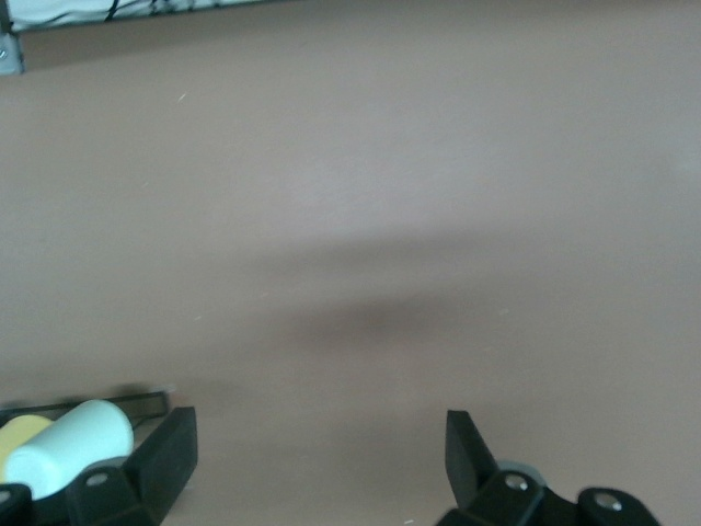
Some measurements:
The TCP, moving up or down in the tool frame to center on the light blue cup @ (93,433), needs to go 0.134 meters down.
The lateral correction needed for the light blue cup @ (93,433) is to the left.
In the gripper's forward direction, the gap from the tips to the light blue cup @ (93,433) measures 0.236 meters.
